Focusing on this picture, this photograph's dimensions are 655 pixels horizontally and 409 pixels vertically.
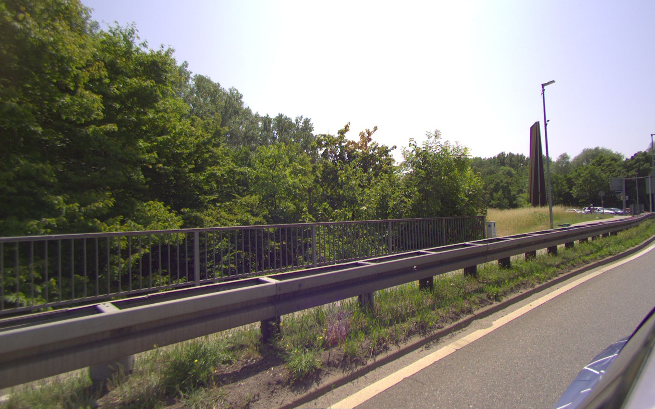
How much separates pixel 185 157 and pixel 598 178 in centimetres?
9289

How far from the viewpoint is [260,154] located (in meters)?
14.2

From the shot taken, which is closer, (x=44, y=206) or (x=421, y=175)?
(x=44, y=206)

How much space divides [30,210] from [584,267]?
35.7 ft

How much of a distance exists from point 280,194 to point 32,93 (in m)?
9.35

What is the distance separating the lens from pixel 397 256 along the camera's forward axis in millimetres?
10224

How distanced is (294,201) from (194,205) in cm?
544

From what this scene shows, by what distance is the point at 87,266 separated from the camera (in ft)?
25.7

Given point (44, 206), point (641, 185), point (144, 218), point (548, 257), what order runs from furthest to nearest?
point (641, 185) > point (144, 218) > point (548, 257) > point (44, 206)

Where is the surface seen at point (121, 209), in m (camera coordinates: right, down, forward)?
(-4.83, 0.20, 8.11)

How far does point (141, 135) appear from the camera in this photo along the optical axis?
9313mm

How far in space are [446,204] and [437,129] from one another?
2496 mm

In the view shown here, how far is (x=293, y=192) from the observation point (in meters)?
14.7

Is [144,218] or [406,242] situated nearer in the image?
[144,218]

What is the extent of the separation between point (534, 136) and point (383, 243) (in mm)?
46020

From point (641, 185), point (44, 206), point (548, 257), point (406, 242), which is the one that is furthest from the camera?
point (641, 185)

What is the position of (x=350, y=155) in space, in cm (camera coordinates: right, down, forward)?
(130, -205, 1589)

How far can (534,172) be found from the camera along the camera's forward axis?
44.9 metres

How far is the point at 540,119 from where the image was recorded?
144ft

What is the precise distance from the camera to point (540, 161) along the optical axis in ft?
144

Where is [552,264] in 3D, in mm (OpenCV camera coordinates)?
(4774, 1289, 7054)

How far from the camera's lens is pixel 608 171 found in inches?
3106

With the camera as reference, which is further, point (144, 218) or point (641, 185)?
point (641, 185)
